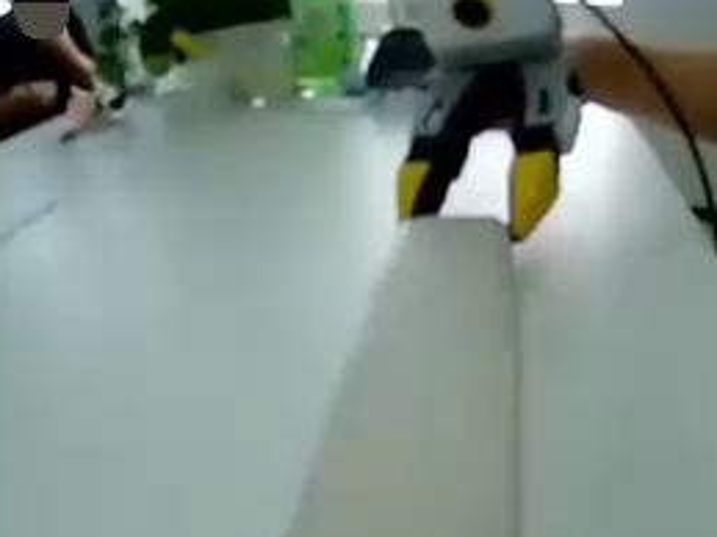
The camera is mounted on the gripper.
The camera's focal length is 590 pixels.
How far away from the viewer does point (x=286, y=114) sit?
Around 76.3 centimetres.
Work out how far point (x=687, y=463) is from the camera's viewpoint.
It's 16.7 centimetres away.
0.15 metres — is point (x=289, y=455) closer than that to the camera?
No.
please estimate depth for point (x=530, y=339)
24.3 centimetres.
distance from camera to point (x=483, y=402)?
The camera is 16.3 centimetres from point (x=483, y=402).
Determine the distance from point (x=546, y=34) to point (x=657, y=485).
Around 24.8 centimetres.
